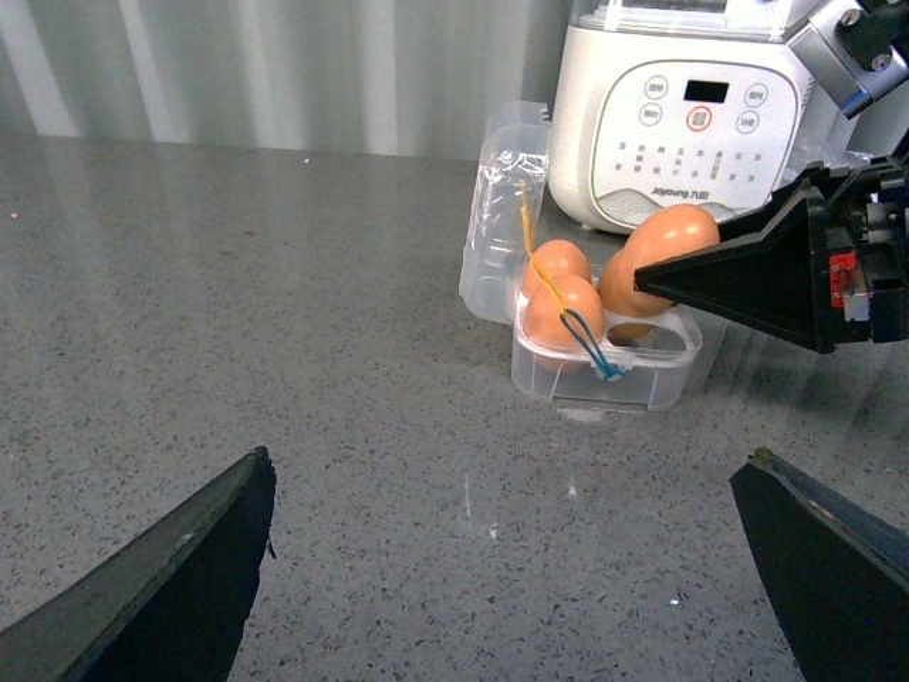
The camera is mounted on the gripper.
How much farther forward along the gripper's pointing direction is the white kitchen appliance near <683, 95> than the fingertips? 39.3 centimeters.
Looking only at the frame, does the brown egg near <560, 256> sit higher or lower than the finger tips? Higher.
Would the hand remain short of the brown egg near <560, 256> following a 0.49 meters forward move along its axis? No.
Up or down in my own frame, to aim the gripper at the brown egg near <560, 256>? Down.
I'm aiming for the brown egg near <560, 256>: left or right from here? Right.
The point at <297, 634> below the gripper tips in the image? Yes.
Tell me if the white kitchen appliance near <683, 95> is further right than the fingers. Yes.
